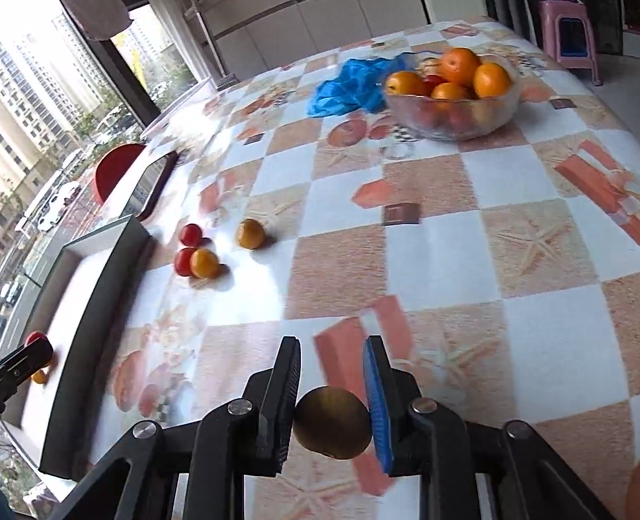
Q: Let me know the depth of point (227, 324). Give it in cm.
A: 21 cm
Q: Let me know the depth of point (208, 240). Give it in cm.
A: 28 cm
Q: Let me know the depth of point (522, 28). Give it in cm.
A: 95 cm
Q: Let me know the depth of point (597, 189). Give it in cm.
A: 15 cm
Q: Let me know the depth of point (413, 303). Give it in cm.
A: 17 cm
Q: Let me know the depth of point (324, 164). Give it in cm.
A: 28 cm
